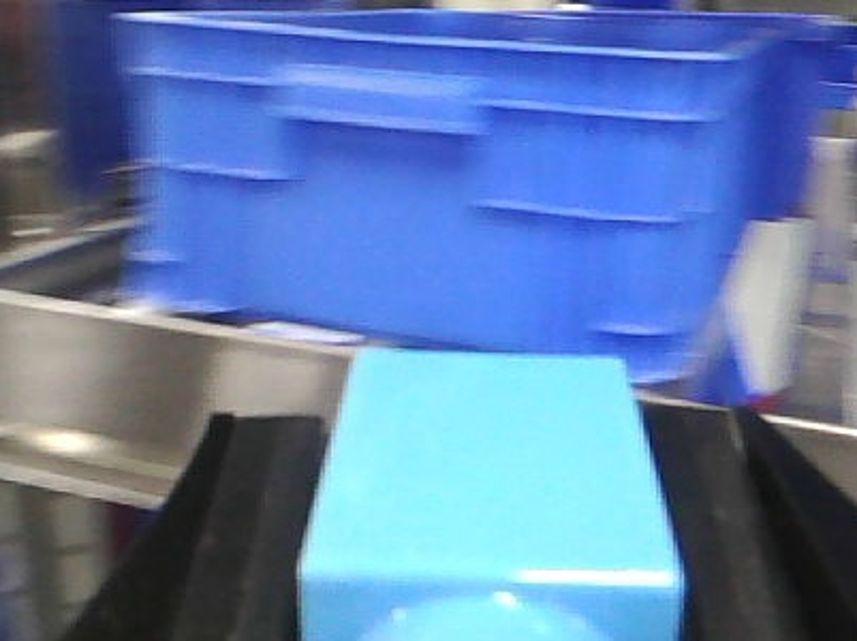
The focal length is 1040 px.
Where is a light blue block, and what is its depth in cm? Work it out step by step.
Location: (492, 586)
Edges: (304, 549), (674, 549)
Span in the image = 674 - 304 = 370 px
Physical span ≈ 3.0 cm
Distance = focal length × physical span / span in the image = 1040 × 3.0 / 370 = 8.4 cm
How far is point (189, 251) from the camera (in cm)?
57.9
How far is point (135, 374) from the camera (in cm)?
54.8
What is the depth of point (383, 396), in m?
0.106
